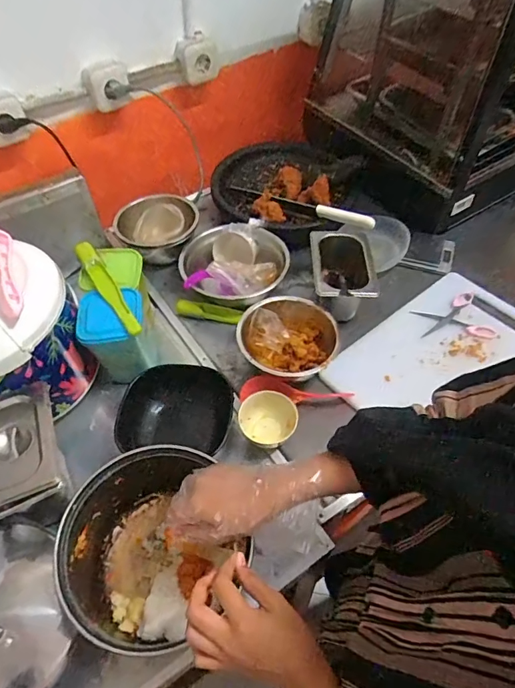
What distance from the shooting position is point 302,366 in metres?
0.799

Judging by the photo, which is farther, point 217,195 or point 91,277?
point 217,195

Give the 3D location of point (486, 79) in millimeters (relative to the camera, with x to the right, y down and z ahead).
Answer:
(500, -574, 1031)

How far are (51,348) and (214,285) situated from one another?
344 mm

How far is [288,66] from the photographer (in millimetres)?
1254

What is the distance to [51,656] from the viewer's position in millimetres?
558

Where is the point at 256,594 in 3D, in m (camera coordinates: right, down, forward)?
(-0.001, 0.243, 0.429)

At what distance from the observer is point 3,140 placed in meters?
0.934

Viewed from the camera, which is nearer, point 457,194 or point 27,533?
point 27,533

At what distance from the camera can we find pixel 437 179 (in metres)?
1.039

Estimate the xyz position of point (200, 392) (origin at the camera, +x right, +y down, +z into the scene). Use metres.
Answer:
(-0.096, 0.083, 0.764)

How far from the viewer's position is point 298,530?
647 millimetres

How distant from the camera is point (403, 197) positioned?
1090 mm

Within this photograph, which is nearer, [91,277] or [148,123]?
[91,277]

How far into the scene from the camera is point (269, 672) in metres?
0.389

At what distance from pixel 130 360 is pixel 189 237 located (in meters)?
0.313

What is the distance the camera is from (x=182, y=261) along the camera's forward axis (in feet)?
2.966

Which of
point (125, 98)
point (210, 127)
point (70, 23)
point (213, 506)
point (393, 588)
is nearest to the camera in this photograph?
point (393, 588)

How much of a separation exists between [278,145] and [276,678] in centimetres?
110.0

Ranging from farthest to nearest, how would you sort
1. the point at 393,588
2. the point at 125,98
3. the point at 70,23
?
the point at 125,98 → the point at 70,23 → the point at 393,588

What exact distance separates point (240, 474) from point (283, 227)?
64.3 cm

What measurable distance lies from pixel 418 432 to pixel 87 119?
39.53 inches

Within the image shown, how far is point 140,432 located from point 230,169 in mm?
693
